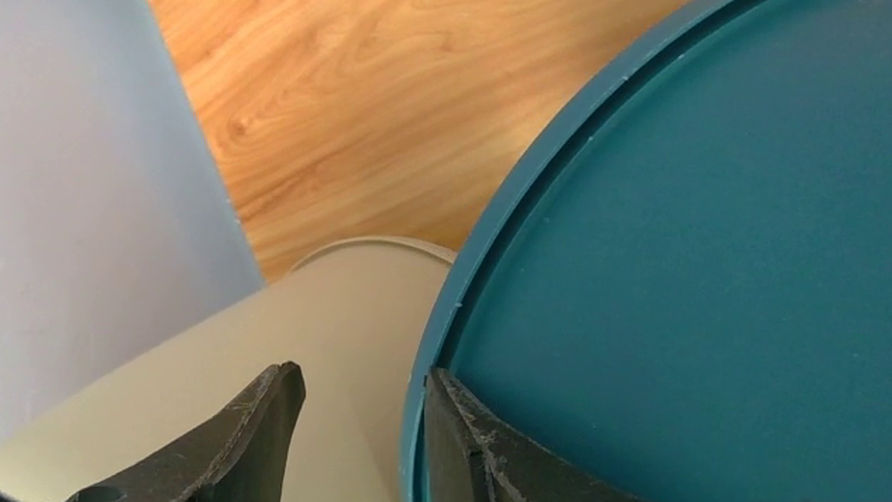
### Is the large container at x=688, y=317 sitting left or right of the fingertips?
right

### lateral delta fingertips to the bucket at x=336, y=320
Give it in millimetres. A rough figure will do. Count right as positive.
-11

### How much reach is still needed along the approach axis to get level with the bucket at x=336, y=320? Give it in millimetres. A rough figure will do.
94

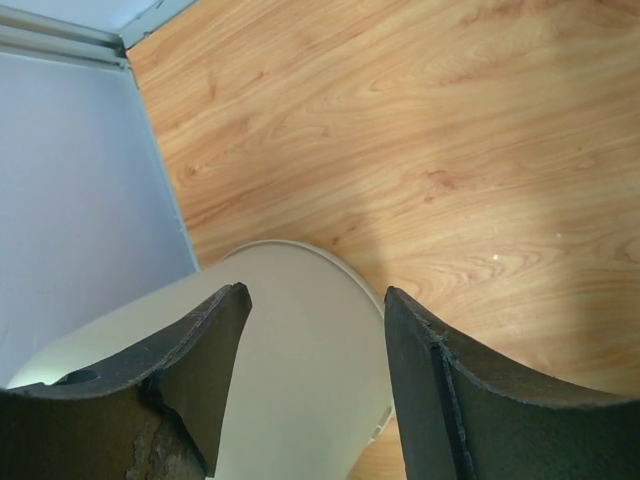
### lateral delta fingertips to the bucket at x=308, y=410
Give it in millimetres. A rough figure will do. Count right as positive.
-3

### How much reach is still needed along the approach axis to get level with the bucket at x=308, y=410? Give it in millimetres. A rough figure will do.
12

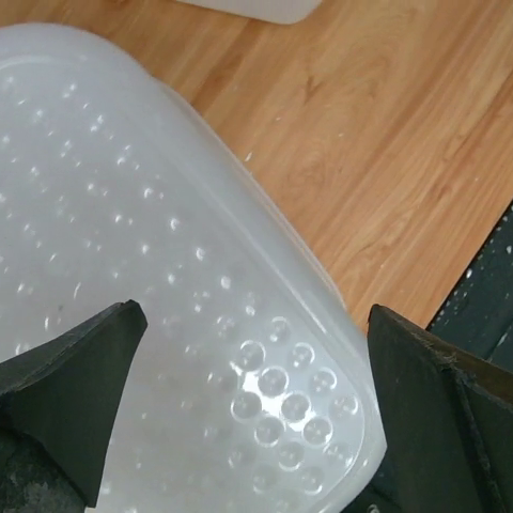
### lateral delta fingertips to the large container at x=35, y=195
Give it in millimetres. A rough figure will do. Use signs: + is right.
-95

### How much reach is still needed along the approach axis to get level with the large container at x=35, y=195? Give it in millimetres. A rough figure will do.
69

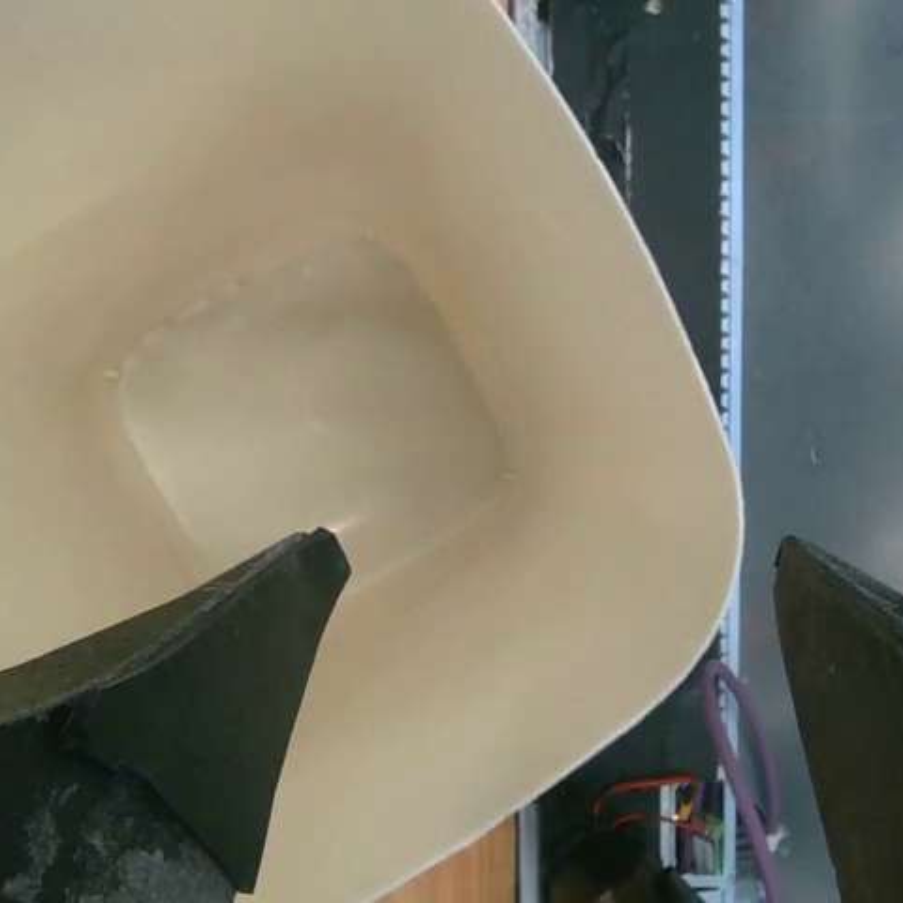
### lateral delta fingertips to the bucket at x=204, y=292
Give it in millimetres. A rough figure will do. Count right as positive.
-176

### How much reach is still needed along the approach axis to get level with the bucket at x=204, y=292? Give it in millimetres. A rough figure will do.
241

